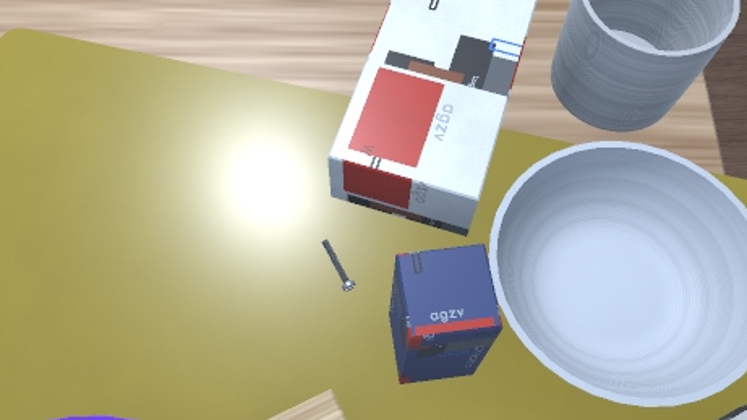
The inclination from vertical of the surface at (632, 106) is 3°.
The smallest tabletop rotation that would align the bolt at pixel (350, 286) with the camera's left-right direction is 62°.
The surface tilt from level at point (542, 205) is 51°.
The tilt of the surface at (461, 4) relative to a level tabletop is 0°.
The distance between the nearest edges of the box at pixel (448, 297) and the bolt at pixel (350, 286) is 2 centimeters.
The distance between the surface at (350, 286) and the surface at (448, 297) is 8 centimeters.
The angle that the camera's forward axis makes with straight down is 26°.
